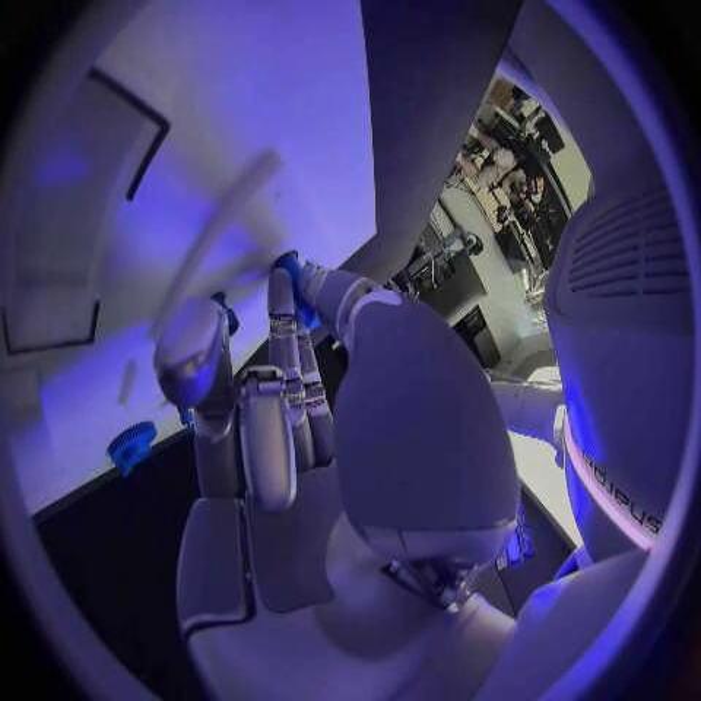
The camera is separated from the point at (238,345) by 18.7 centimetres.
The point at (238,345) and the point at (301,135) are 17.0 centimetres apart.
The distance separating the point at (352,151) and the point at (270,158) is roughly 5.1 centimetres.
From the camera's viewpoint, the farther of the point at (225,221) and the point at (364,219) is the point at (364,219).
